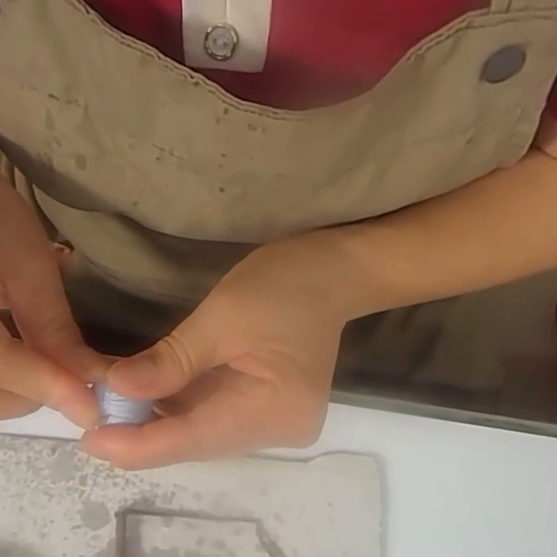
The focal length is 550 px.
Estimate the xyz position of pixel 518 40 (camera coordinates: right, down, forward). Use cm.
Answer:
(7.8, -7.7, 19.5)

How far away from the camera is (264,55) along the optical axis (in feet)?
0.708

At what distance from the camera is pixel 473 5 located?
0.190 m

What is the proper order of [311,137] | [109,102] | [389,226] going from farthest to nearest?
[389,226] → [109,102] → [311,137]

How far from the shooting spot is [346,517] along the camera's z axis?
26.7 centimetres

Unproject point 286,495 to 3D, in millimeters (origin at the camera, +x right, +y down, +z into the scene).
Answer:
(3, 108, 267)

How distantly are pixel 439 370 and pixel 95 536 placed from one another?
26.4cm

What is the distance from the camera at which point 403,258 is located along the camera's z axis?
0.846ft

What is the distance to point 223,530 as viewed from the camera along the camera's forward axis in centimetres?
25.8

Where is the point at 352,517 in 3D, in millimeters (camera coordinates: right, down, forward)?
(36, 118, 267)

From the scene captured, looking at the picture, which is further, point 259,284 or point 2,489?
point 2,489

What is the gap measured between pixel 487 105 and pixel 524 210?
0.085 meters

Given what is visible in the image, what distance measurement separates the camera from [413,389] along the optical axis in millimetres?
399

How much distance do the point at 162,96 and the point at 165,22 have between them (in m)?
0.036

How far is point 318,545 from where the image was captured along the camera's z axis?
262mm

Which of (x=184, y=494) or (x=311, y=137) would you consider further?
(x=184, y=494)

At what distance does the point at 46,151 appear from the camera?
239mm

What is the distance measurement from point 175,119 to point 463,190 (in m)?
0.141

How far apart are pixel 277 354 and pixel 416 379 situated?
22.7 centimetres

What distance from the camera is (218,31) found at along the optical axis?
0.695 ft

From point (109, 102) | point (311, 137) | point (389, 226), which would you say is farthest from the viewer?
point (389, 226)

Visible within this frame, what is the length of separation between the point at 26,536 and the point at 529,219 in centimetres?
29.6

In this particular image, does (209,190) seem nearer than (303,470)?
Yes
